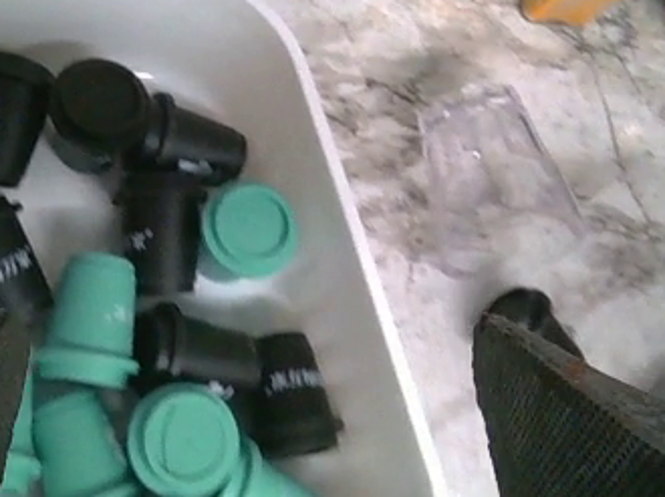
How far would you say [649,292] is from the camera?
0.420 metres

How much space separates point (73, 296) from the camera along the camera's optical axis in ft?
0.843

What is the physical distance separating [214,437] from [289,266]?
0.080m

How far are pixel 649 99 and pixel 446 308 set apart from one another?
19.9 cm

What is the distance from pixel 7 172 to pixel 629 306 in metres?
0.304

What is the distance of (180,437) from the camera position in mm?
249

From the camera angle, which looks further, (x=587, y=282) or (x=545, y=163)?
(x=587, y=282)

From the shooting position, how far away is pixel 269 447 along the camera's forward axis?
0.280m

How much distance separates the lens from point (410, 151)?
380 mm

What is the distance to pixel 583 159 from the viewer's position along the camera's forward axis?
1.403 ft

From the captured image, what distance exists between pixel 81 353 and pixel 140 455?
3.8 cm

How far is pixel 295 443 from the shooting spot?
10.97 inches

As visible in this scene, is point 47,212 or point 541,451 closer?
point 541,451

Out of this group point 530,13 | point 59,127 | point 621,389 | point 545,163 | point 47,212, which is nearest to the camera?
point 621,389

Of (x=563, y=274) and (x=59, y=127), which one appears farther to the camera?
(x=563, y=274)

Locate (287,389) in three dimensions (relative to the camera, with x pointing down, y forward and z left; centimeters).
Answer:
(5.1, 28.4, 1.7)

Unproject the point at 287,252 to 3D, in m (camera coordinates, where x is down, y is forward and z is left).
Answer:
(0.001, 0.285, 0.017)

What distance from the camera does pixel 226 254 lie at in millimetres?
277

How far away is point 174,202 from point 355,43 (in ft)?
0.490

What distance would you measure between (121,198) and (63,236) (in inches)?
1.28

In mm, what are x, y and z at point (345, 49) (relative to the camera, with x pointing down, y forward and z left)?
(-96, 381, -6)

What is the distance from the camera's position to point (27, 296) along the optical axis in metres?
0.255

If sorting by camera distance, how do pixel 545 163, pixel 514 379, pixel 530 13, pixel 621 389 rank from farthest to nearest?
pixel 530 13
pixel 545 163
pixel 514 379
pixel 621 389
